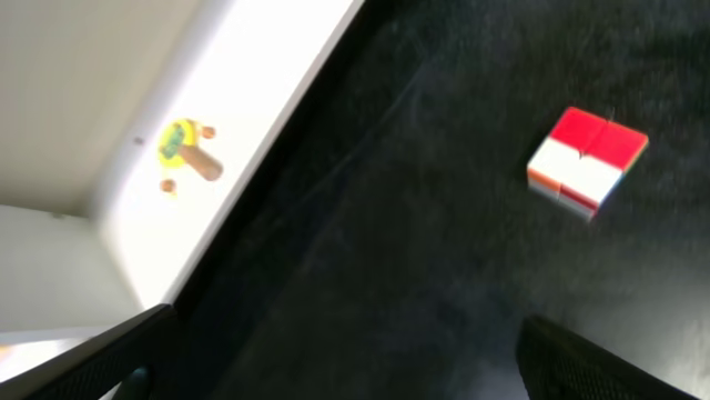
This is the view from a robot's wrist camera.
> If I draw an arrow from the gripper to the wooden handle @ column 198, row 159, does it point left or right?
1. left
2. right
1
> Is it true that the wooden handle @ column 198, row 159 is closer to the camera than the cube @ column 590, row 150?
1. yes
2. no
2
> Exchanging the cube @ column 590, row 150 with the wooden handle @ column 198, row 159, does the cube @ column 590, row 150 travel toward the image's left or right side?
1. left
2. right
1
> To set a cup down right next to the cube @ column 590, row 150, which side of the image should it go on, right or left?
1. left
2. right
2
